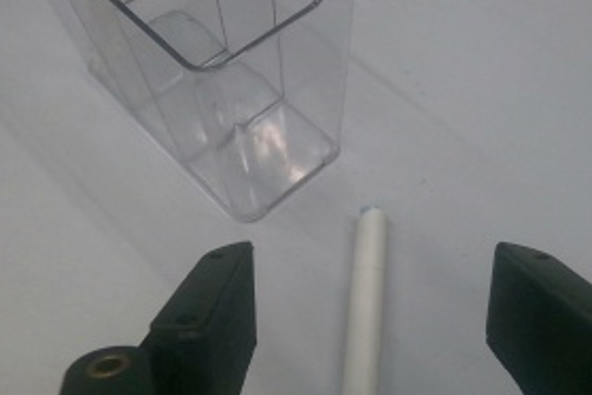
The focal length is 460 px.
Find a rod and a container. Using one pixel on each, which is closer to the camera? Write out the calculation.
Rod: pixel (359, 351), depth: about 16.9 cm
Container: pixel (223, 88), depth: about 12.5 cm
Comparison: 12.5 < 16.9
Closer to the camera: container
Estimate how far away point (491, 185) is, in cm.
21.0
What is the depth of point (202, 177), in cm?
19.6
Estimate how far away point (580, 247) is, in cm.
19.9
